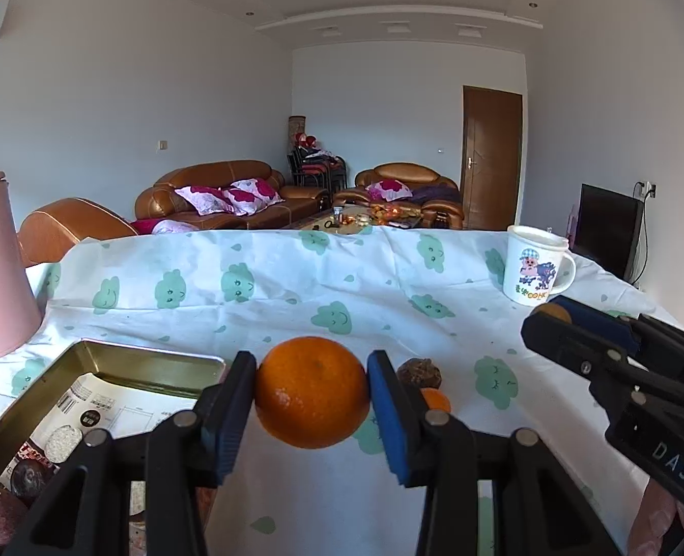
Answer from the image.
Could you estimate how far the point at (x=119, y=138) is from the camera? About 1.93 m.
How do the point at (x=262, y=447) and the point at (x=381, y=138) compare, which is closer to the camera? That's the point at (x=262, y=447).
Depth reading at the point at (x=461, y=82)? Around 3.55 m.
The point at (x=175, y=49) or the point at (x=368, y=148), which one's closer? I'd say the point at (x=175, y=49).
